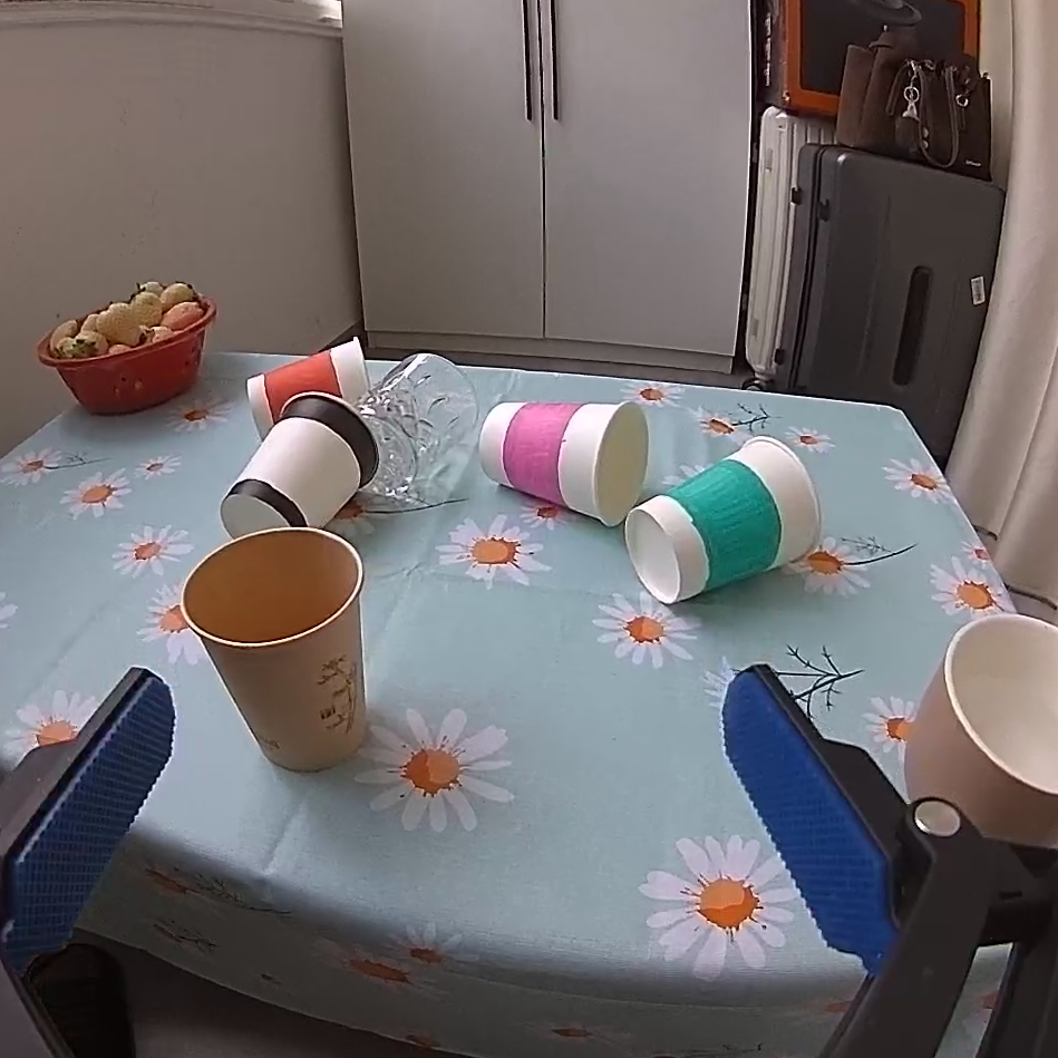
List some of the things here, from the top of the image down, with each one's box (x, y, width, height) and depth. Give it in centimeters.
brown handbag: [883, 55, 109, 126], 81.9 cm
dark gray suitcase: [774, 145, 230, 320], 95.5 cm
red plastic basket: [37, 297, 179, 118], 57.9 cm
red and white cup: [247, 340, 123, 99], 50.2 cm
clear plastic cup: [356, 353, 125, 158], 44.4 cm
black and white cup: [221, 392, 157, 145], 40.2 cm
red and white cup: [479, 401, 170, 125], 38.4 cm
green and white cup: [624, 437, 197, 166], 32.9 cm
brown paper cup: [182, 527, 185, 244], 28.6 cm

